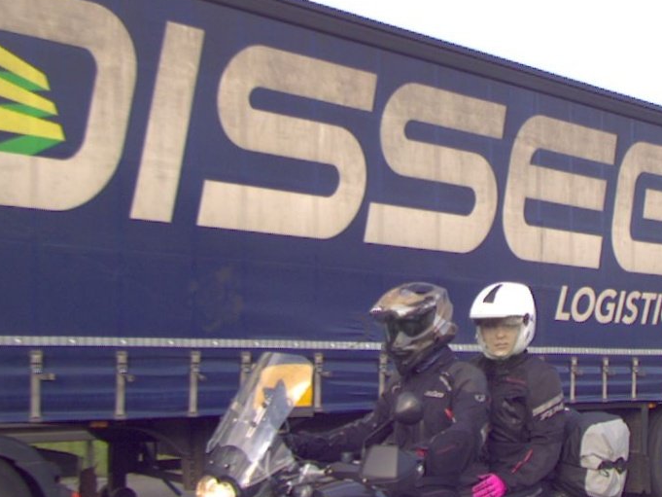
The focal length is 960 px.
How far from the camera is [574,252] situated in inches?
344

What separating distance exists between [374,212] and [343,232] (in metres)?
0.34

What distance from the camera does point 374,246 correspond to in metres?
7.37

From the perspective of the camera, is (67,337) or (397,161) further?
(397,161)

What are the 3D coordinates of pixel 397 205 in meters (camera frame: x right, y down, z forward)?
(0.53, -0.31, 7.54)

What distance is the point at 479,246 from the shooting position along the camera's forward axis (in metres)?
8.05

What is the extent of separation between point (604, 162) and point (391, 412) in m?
6.01

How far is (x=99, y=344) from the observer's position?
6.02 meters

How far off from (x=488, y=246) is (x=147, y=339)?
3.19m

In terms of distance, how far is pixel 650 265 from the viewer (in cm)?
939

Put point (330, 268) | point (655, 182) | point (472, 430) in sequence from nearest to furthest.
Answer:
point (472, 430) → point (330, 268) → point (655, 182)

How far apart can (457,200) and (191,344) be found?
2698 millimetres

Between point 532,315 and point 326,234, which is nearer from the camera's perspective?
point 532,315

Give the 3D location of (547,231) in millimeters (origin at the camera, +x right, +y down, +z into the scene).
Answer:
(1943, -145, 8541)

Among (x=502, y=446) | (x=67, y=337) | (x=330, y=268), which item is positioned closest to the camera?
(x=502, y=446)

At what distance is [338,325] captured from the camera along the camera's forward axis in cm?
709

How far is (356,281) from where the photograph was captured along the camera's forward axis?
7243mm

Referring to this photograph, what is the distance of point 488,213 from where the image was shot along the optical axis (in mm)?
8145

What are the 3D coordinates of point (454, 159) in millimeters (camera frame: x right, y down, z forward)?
(1020, -698, 7956)

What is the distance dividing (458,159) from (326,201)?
1420 mm

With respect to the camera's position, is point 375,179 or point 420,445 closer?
point 420,445

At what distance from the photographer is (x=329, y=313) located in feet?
23.2

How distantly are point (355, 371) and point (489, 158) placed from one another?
2.23 meters
